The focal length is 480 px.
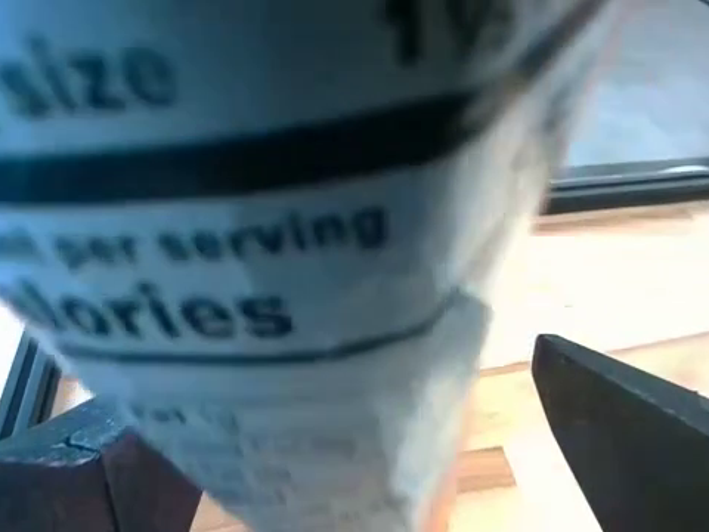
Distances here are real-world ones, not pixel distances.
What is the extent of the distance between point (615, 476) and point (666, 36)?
378.6 cm

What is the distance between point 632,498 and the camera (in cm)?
7.7

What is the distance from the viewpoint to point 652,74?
2.647 m

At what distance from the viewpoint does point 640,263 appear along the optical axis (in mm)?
377

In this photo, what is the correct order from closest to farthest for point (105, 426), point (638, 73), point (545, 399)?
point (105, 426) → point (545, 399) → point (638, 73)

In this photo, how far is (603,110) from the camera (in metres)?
2.353

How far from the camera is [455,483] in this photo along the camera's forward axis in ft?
0.848

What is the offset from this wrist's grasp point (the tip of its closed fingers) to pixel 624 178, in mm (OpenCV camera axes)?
(228, -97, 313)

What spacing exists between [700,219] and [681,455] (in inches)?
17.19

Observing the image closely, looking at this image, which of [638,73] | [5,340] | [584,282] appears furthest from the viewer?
[638,73]

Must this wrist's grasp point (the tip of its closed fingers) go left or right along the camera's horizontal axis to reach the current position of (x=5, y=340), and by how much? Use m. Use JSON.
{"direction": "left", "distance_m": 0.237}

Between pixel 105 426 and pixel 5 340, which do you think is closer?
pixel 105 426

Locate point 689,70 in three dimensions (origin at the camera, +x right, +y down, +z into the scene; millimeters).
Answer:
(1872, -1096, 2710)

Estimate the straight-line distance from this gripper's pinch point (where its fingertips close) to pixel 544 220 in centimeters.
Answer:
33.8

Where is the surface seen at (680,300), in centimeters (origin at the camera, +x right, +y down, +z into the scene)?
(23.8, 2.5, 35.3)

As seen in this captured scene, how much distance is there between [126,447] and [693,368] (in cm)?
35.9

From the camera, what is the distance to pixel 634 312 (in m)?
0.344

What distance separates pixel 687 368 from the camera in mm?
314

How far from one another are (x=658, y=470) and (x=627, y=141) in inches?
98.01

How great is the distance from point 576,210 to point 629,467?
375mm

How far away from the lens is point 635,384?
0.259ft

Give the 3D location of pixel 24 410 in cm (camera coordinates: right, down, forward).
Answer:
(-18.8, 8.2, 26.4)

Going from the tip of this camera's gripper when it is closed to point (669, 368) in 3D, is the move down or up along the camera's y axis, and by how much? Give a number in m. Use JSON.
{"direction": "down", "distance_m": 0.047}

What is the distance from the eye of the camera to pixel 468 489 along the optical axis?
25.7cm

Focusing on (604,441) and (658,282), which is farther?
(658,282)

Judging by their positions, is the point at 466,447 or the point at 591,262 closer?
the point at 466,447

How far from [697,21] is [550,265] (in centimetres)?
386.0
